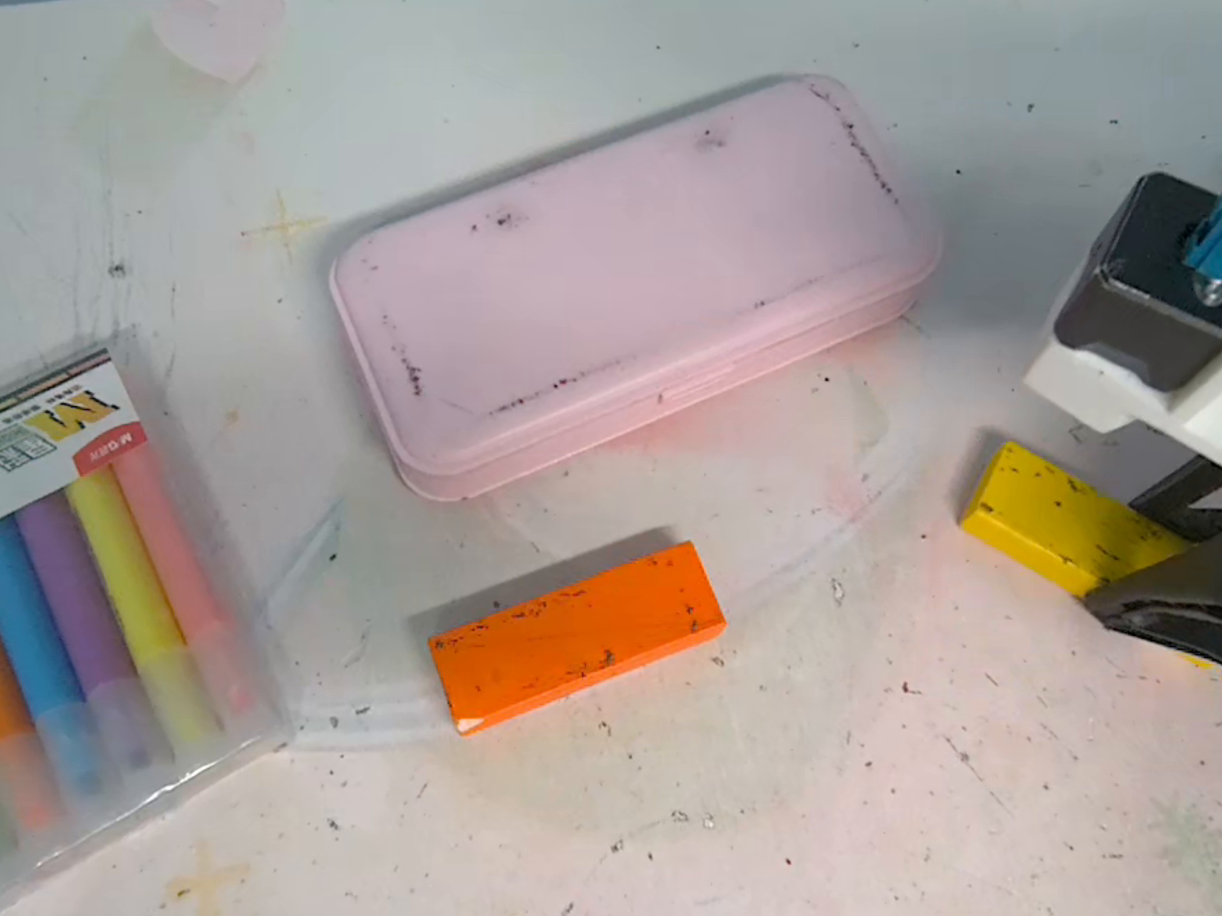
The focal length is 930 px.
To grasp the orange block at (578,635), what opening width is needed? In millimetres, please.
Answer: roughly 30 millimetres
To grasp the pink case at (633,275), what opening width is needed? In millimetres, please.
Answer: roughly 95 millimetres
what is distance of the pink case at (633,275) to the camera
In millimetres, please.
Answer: Its depth is about 309 millimetres.
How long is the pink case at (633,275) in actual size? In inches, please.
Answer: 8 inches or so.
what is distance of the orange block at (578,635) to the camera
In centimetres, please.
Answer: I'd estimate 29 centimetres.
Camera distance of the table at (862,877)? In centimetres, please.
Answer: 28 centimetres or so.
